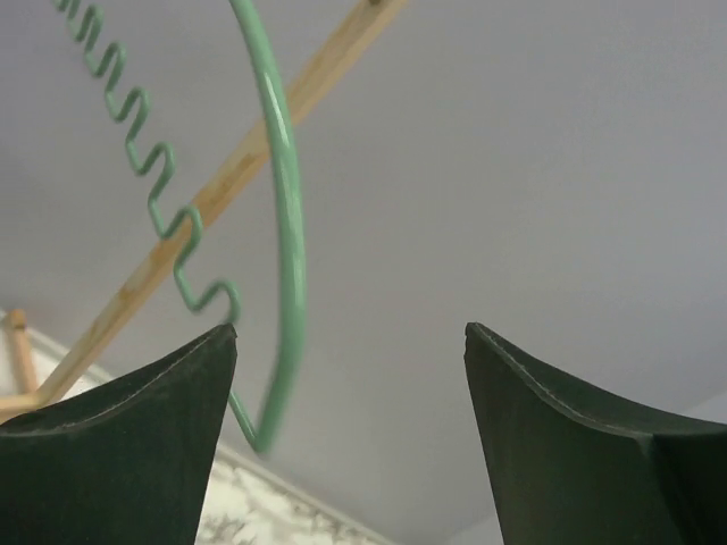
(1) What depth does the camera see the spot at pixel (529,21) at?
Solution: It's roughly 16 inches from the lens.
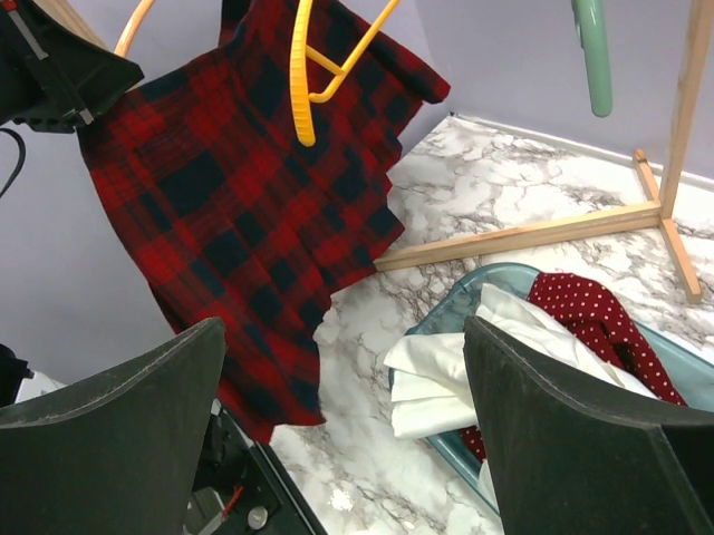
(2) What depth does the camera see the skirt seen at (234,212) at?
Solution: It's roughly 17 inches from the lens.
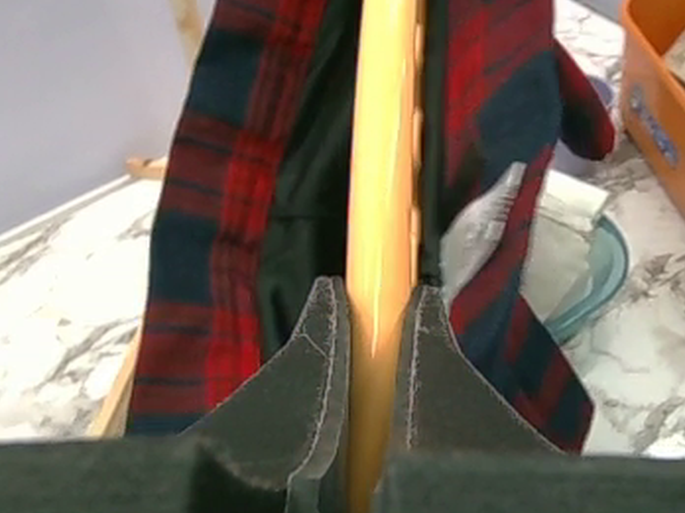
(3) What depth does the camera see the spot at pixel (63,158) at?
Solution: It's roughly 37 inches from the lens.
